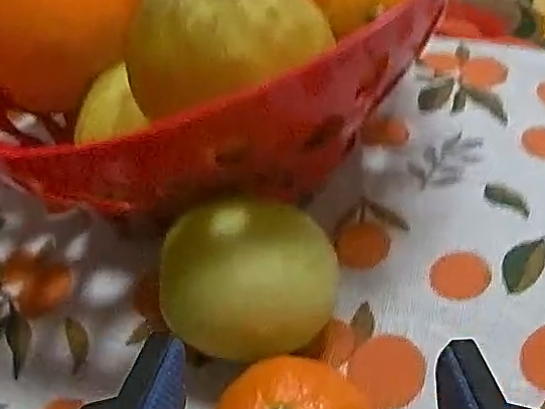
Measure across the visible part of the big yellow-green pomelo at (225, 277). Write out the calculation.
True size ≈ 5.0 cm
Edge pixels: (160, 275), (337, 283)
Size in pixels = √((337 - 160)² + (283 - 275)²) = 177 px
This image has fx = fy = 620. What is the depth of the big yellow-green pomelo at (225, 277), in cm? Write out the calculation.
Depth = focal length · true size / size in pixels = 620 · 5.0 / 177 = 17.5 cm
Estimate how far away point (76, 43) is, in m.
0.219
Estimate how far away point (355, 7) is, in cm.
17.8
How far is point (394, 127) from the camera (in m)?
0.265
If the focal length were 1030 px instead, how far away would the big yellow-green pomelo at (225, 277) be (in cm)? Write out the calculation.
Depth = focal length · true size / size in pixels = 1030 · 5.0 / 177 = 29.1 cm
